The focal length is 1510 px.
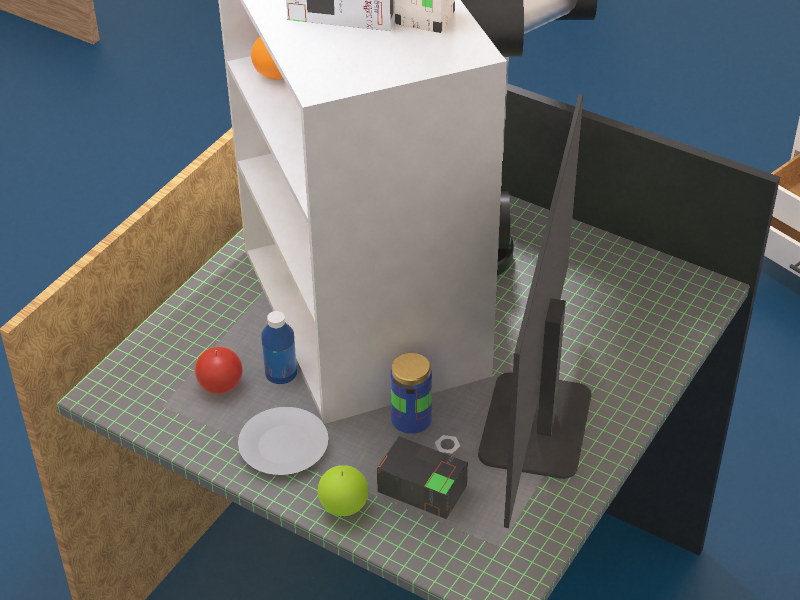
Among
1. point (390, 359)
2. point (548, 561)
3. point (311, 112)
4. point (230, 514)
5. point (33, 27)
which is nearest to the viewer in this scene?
point (311, 112)

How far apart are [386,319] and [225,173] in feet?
2.172

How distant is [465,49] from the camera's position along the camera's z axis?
2.264 meters

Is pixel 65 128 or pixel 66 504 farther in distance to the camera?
pixel 65 128

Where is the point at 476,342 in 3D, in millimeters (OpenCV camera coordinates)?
(133, 74, 2629)

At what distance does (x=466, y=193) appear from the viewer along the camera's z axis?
2388 millimetres

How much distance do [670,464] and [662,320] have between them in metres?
0.607

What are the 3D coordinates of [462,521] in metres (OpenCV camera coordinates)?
(0.102, 0.362, 2.467)

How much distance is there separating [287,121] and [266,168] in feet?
0.906

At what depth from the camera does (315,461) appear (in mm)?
2544

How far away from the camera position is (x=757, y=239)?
2796mm

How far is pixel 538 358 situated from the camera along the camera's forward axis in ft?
7.884

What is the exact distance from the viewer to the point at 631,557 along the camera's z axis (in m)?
3.442

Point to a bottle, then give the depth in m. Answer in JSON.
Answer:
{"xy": [279, 349], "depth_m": 2.636}

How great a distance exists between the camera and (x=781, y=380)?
12.601ft

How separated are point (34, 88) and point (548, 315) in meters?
2.855

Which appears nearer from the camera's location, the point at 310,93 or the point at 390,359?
the point at 310,93

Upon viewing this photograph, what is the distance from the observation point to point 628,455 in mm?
2567

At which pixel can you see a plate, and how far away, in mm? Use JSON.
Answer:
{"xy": [283, 440], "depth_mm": 2594}
